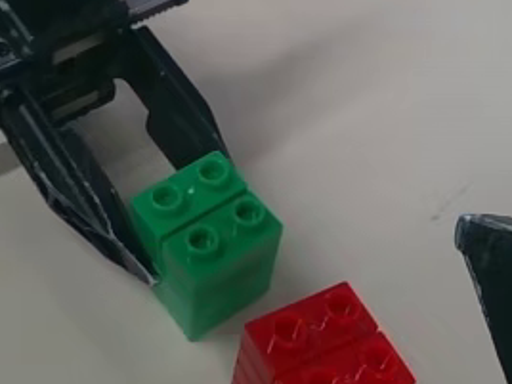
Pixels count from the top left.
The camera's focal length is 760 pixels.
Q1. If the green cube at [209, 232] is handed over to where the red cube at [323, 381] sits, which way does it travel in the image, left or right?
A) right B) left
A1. A

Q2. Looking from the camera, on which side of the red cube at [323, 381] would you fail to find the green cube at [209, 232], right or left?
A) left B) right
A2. B

